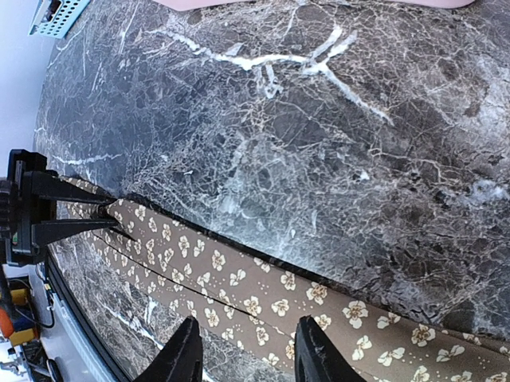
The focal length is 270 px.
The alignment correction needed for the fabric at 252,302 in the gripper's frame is 0.2 centimeters right and 2.8 centimeters down.
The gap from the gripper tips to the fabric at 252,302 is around 4.8 centimeters.
